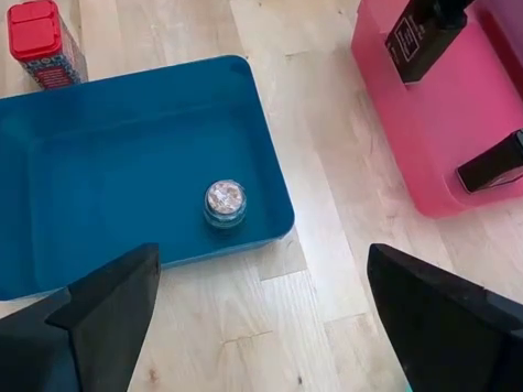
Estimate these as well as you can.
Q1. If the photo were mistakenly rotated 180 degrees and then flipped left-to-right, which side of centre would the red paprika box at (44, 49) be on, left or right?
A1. left

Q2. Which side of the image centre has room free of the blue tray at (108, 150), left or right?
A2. right

